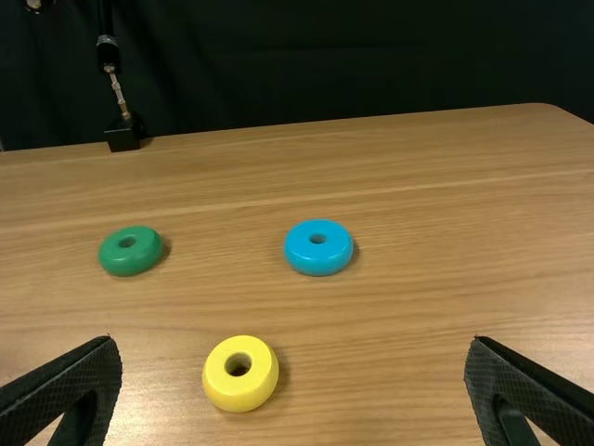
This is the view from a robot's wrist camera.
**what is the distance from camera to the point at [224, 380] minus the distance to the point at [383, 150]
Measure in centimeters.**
-28.3

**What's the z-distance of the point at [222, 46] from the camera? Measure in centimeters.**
64.0

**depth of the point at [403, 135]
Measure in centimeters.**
53.7

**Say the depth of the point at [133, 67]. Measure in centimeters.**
65.9

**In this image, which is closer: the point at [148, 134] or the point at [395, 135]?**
point at [395, 135]

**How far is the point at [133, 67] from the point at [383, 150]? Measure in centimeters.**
48.5

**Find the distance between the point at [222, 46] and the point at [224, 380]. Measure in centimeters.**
59.5

